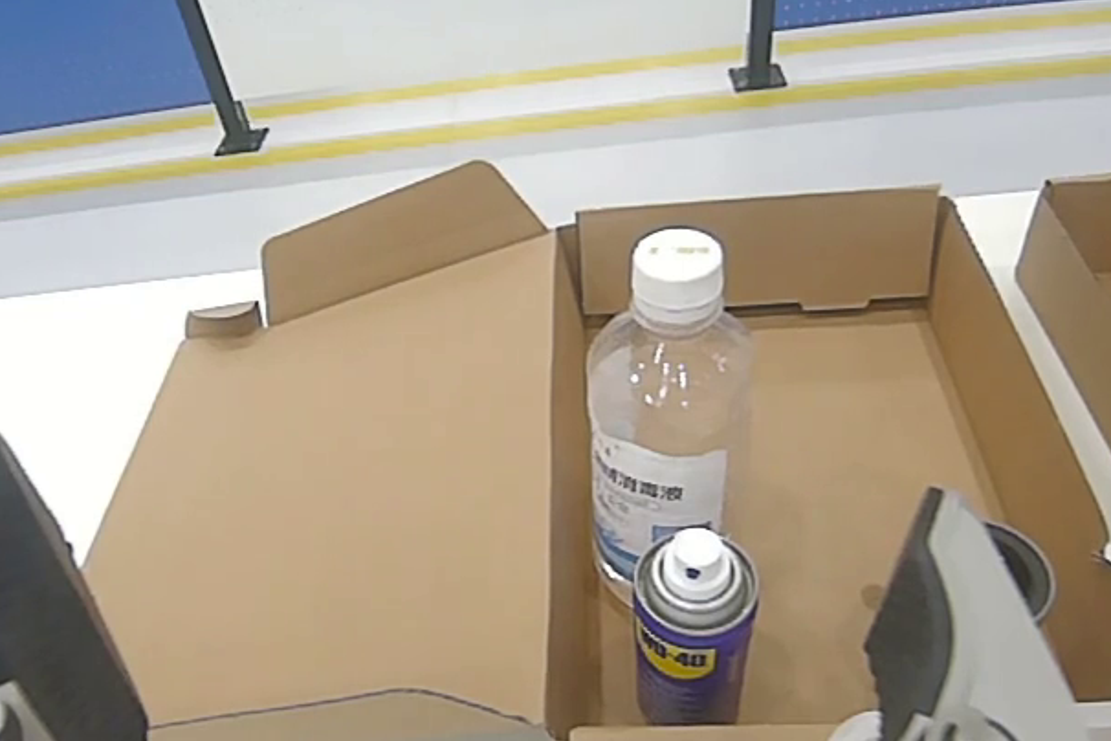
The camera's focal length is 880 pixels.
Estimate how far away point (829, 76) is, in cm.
227.2
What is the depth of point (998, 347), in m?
0.42
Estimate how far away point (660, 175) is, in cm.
207.6
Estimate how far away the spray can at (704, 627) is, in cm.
30.1
